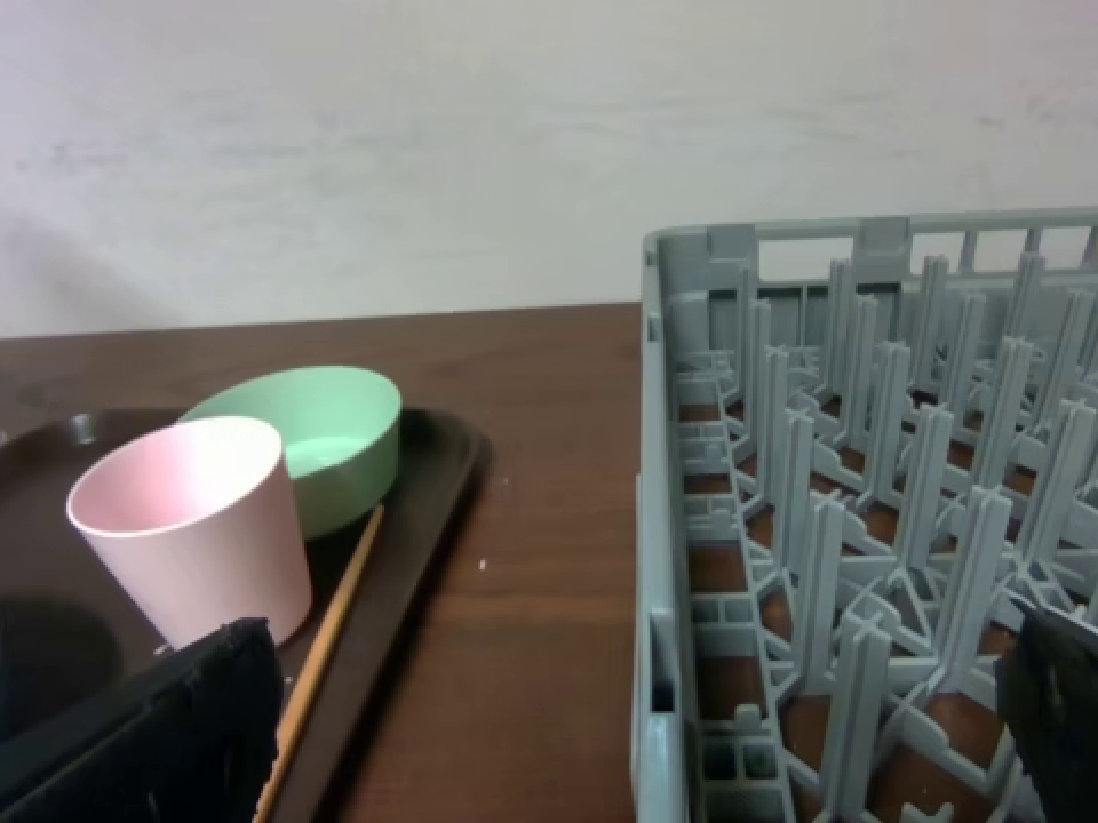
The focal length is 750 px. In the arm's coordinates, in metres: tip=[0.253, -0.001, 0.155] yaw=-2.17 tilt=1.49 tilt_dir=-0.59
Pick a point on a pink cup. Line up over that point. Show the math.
Pink cup: at (186, 526)
Spot straight below the gripper: below the image
Gap right in the image ~ -0.159 m
Gap up in the image ~ 0.134 m
Image right, in the arm's axes = (cos(yaw), sin(yaw)) = (cos(-2.17), sin(-2.17)) = (-0.564, -0.826)
Image up, in the arm's axes = (-sin(yaw), cos(yaw)) = (0.826, -0.564)
Move = gap right * image right + gap up * image up = -0.159 * (-0.564, -0.826) + 0.134 * (0.826, -0.564) = (0.200, 0.056) m
New position = tip + move = (0.253, -0.001) + (0.200, 0.056) = (0.453, 0.055) m
Distance to move = sqrt(0.200**2 + 0.056**2) = 0.208 m
Lined up before moving (within 0.02 m)? 0.208 >= 0.02, so no
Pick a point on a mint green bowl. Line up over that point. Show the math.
Mint green bowl: at (332, 403)
Spot straight below the gripper: below the image
Gap right in the image ~ -0.187 m
Gap up in the image ~ 0.313 m
Image right, in the arm's axes = (cos(yaw), sin(yaw)) = (cos(-2.17), sin(-2.17)) = (-0.564, -0.826)
Image up, in the arm's axes = (-sin(yaw), cos(yaw)) = (0.826, -0.564)
Move = gap right * image right + gap up * image up = -0.187 * (-0.564, -0.826) + 0.313 * (0.826, -0.564) = (0.364, -0.022) m
New position = tip + move = (0.253, -0.001) + (0.364, -0.022) = (0.617, -0.023) m
Distance to move = sqrt(0.364**2 + (-0.022)**2) = 0.365 m
Lined up before moving (within 0.02 m)? 0.365 >= 0.02, so no
